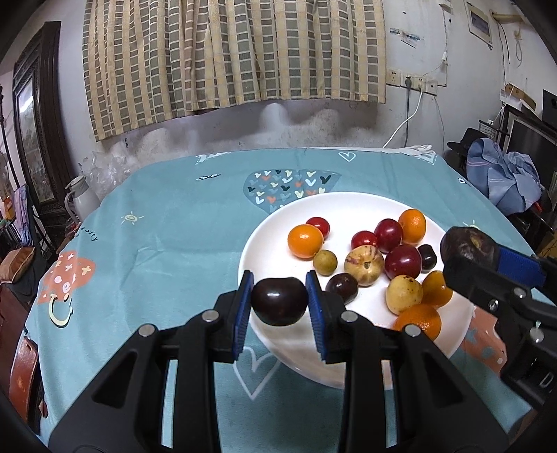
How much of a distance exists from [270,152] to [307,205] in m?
0.27

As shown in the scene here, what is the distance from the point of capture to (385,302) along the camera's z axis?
0.18m

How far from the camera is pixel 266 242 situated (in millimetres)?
240

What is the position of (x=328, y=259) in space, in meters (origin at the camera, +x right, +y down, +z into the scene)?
(0.050, 0.038, 0.208)

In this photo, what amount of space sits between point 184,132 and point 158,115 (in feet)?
0.60

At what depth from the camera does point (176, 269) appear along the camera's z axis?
0.778 feet

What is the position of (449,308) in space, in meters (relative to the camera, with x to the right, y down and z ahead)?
(0.176, 0.089, 0.154)

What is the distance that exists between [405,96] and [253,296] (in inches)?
45.20

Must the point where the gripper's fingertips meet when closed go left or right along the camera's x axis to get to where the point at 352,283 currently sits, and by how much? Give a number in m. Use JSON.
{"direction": "right", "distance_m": 0.068}

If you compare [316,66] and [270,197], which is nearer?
[270,197]

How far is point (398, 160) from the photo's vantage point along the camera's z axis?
445mm

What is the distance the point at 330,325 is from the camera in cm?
7.5

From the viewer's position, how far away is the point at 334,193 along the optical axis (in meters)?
0.29

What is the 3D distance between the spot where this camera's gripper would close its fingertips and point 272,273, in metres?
0.09

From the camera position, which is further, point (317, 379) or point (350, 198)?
point (350, 198)

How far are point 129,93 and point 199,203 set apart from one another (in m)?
0.88

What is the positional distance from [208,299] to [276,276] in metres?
0.08

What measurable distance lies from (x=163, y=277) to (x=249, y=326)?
124 millimetres

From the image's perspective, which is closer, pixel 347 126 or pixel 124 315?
pixel 124 315

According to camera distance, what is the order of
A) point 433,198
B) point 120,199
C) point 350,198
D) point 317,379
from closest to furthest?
point 317,379 < point 350,198 < point 433,198 < point 120,199

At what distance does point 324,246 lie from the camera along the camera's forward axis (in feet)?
0.83

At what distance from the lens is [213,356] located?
0.06 meters

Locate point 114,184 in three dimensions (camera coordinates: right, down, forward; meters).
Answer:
(-0.814, -0.181, 0.824)

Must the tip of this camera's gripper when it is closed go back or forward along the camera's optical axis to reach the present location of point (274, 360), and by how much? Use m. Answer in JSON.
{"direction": "forward", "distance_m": 0.023}

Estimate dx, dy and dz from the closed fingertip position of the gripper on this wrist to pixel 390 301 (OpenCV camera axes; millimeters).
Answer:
(102, 39, 36)

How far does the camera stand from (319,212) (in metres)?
0.28

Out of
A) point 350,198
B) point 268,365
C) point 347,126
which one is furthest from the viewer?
point 347,126
